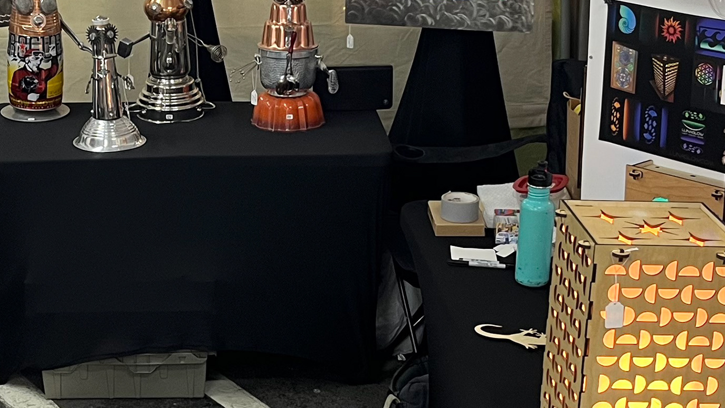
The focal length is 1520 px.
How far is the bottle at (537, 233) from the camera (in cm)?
331.4
